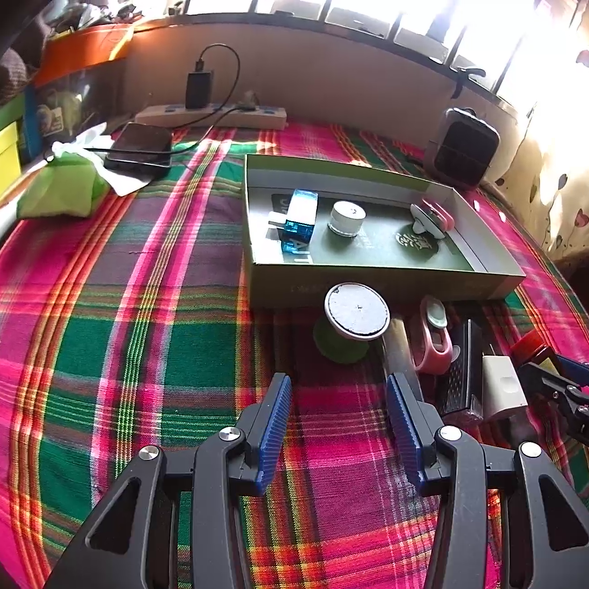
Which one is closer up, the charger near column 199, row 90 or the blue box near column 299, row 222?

The blue box.

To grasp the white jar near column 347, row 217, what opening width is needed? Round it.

About 3cm.

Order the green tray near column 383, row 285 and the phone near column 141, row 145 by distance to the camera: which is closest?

The green tray.

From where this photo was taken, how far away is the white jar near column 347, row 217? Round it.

About 21cm.

